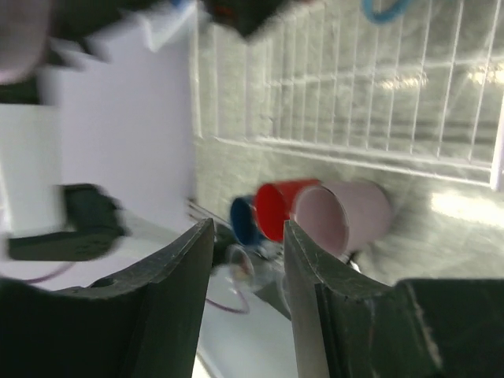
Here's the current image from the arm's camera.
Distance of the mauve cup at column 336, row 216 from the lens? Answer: Roughly 42.5 cm.
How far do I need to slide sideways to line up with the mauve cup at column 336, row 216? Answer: Right 11.2 cm.
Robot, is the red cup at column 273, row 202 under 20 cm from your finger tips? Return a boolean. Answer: False
